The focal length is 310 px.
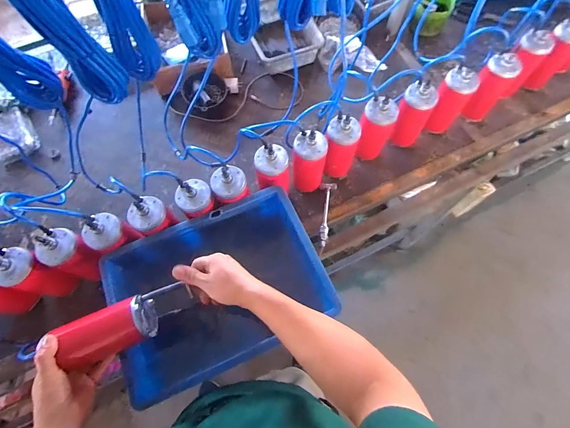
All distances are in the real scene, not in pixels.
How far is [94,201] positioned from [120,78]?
0.382 m

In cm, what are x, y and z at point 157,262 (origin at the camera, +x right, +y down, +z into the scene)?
(-30.7, 11.7, 75.6)

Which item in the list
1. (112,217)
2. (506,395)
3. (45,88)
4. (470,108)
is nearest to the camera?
(45,88)

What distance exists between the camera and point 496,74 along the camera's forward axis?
0.754 m

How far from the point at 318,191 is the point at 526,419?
1419mm

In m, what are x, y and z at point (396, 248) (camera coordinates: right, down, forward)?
(0.527, 0.164, 1.476)

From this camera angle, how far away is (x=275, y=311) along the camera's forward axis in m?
0.472

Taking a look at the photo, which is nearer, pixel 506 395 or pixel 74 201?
pixel 74 201

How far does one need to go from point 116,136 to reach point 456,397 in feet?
6.125

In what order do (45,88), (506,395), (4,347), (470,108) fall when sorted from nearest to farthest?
(45,88), (4,347), (470,108), (506,395)

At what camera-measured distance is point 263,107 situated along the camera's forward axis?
91.1 centimetres

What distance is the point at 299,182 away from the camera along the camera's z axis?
2.664ft

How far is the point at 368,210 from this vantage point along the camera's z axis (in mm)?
803

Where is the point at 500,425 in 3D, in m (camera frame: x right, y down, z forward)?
(0.961, 0.941, 1.392)

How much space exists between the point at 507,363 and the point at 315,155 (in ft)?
4.897

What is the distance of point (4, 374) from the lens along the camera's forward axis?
2.240 ft

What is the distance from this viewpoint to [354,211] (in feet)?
2.614

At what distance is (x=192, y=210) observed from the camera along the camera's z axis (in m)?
0.632

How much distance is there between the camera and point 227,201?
0.652 metres

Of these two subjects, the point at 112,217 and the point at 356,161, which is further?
the point at 356,161

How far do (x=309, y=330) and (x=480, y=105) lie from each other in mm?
779

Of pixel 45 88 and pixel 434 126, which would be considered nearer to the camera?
pixel 45 88

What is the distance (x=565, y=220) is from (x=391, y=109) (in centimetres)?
162.9
